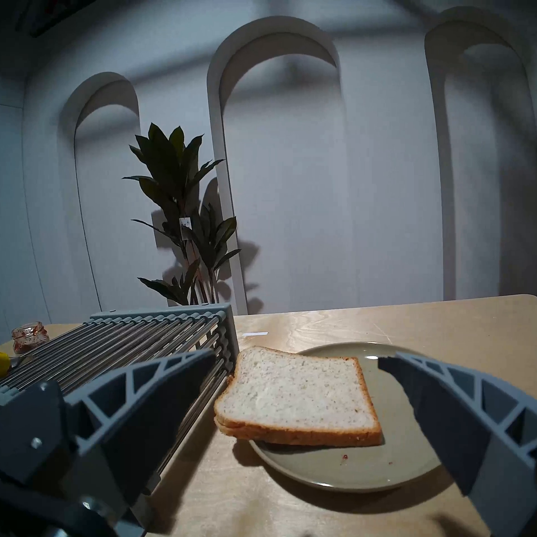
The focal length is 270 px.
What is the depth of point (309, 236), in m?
1.81
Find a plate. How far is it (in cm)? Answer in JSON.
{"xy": [404, 456], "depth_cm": 18.3}
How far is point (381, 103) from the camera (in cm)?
143.1
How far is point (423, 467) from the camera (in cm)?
15.7
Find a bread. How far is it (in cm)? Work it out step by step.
Position in the image: (280, 398)
Edges: (225, 390), (373, 406)
Span in the image = √((373 − 225)² + (406 − 390)²) = 149 px
True span ≈ 12.7 cm
Depth = focal length × true span / span in the image = 270 × 12.7 / 149 = 23.0 cm
